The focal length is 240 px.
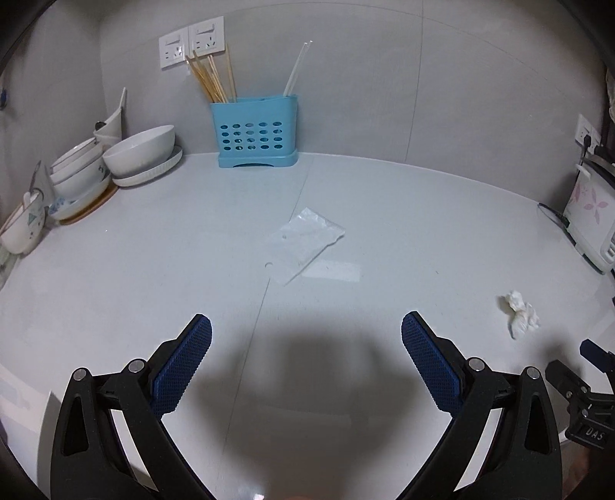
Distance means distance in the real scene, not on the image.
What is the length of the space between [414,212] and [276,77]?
355mm

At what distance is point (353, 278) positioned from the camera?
22.5 centimetres

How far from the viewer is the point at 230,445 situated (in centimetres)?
11.4

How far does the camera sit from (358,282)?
0.723 feet

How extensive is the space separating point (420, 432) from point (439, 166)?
0.496 meters

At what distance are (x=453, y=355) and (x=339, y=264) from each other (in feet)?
0.563

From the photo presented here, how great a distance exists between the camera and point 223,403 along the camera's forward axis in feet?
0.448

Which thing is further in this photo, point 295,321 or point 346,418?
point 295,321

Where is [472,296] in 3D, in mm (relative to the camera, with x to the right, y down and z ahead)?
(177, 47, 203)

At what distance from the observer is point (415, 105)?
1.179 ft

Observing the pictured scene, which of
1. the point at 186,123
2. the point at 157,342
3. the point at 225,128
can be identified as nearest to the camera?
the point at 157,342

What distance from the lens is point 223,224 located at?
28.7 centimetres

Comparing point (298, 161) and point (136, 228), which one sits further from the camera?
point (298, 161)

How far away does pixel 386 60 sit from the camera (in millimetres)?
307

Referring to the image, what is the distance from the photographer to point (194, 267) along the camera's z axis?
23.3 centimetres

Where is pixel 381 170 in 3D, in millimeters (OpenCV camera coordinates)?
(146, -157, 417)

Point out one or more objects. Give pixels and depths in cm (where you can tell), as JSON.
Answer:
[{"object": "clear plastic wrapper", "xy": [304, 244]}, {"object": "white counter", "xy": [154, 269], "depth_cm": 22.9}, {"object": "blue utensil holder", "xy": [256, 133], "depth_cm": 37.6}]

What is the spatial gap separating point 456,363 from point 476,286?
0.659 feet
